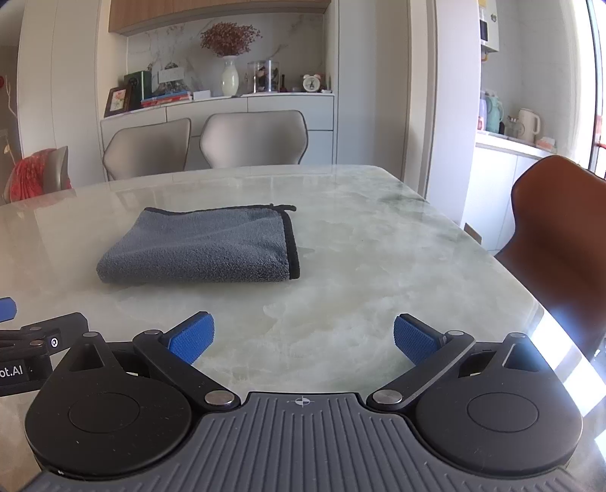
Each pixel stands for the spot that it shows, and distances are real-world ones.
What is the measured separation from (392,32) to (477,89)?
1.673 feet

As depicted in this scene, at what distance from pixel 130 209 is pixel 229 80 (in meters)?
1.191

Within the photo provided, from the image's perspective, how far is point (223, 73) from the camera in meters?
1.264

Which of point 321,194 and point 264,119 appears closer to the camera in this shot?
point 321,194

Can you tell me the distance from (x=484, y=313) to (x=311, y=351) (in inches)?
5.91

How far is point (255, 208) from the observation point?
339 mm

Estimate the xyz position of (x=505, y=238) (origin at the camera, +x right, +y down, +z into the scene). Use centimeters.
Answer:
(138.3, -7.6, 159.4)

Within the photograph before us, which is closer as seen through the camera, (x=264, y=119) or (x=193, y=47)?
(x=264, y=119)

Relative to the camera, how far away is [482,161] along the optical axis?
4.341 ft

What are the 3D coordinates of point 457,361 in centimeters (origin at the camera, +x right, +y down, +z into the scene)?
(4.5, 3.3, 7.0)

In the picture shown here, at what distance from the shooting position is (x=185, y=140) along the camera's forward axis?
105.6 cm

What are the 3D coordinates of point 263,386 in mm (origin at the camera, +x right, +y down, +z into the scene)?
(-24, 81, 153)

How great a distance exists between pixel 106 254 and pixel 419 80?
140.3 cm

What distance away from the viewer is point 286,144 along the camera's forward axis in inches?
44.56

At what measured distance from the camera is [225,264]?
0.767 feet

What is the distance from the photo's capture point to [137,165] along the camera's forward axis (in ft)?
3.509

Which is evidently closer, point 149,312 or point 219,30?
point 149,312

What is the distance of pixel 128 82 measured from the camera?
1.195m

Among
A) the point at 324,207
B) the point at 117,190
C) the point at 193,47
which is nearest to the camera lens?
the point at 324,207

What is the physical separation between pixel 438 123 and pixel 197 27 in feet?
4.814

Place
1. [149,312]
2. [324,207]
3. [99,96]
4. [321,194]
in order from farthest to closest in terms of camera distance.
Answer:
1. [99,96]
2. [321,194]
3. [324,207]
4. [149,312]

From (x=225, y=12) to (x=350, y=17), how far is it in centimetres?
71.5

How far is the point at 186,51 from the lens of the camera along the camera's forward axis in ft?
4.228
